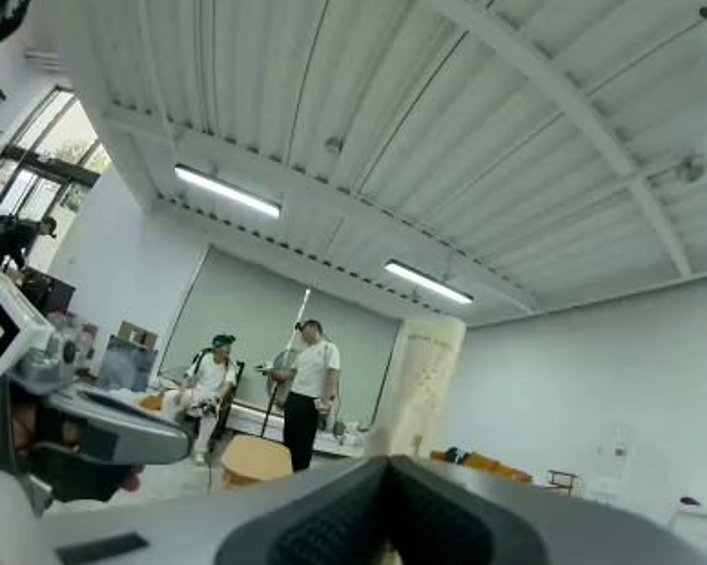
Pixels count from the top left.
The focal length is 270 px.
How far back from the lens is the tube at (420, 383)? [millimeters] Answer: The tube at (420, 383) sits 130 mm from the camera.
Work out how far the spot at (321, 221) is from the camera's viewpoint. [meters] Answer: The spot at (321, 221) sits 3.470 m from the camera.
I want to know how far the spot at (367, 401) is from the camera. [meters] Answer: From where the picture was taken, the spot at (367, 401) is about 4.382 m away.
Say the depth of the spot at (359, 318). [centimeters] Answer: Looking through the camera, the spot at (359, 318) is about 477.7 cm away.
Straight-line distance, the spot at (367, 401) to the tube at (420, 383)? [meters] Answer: Measured in 3D, the distance from the spot at (367, 401) to the tube at (420, 383) is 4.688 m.
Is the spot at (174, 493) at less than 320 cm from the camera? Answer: yes
